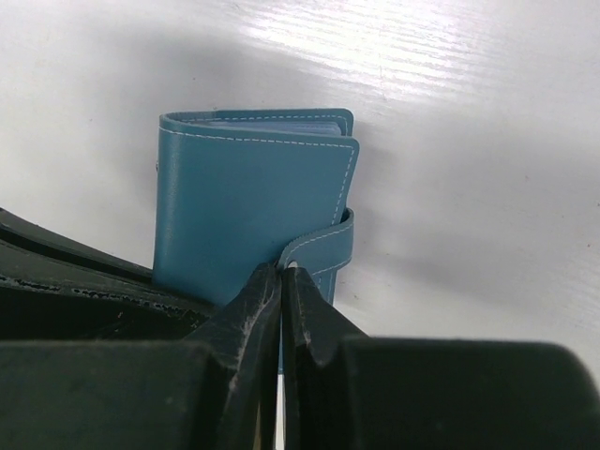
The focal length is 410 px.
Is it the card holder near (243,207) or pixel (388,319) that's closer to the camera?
The card holder near (243,207).
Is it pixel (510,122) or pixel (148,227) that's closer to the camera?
Pixel (510,122).
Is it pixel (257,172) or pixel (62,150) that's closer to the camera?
Pixel (257,172).
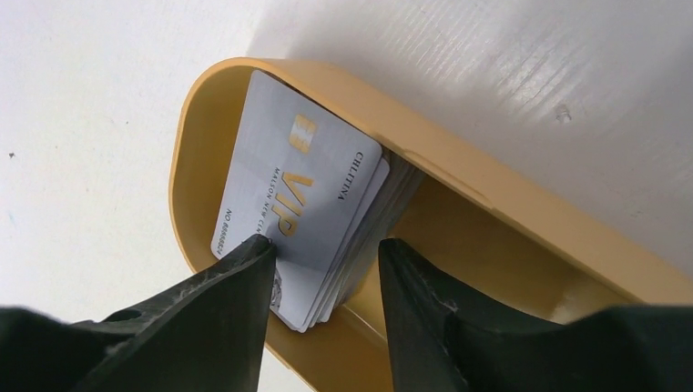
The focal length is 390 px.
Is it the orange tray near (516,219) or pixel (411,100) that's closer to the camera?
The orange tray near (516,219).
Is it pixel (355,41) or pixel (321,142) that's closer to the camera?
Pixel (321,142).
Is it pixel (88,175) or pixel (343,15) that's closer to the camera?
Pixel (343,15).
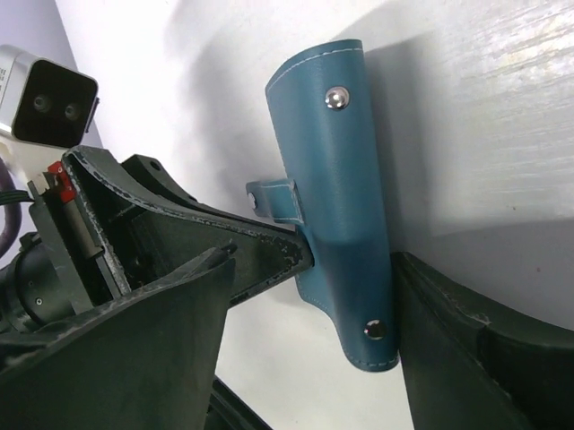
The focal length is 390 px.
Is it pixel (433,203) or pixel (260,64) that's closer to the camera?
Pixel (433,203).
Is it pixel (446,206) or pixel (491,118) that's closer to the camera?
Pixel (491,118).
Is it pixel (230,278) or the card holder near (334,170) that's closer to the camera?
The card holder near (334,170).
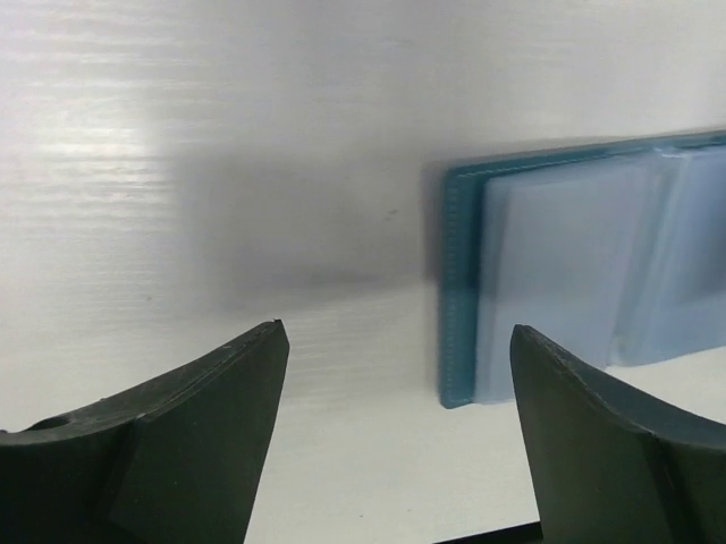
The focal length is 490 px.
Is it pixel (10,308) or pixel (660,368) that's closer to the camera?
Pixel (10,308).
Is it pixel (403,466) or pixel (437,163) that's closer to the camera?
Pixel (437,163).
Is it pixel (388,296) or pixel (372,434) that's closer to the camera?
Pixel (388,296).
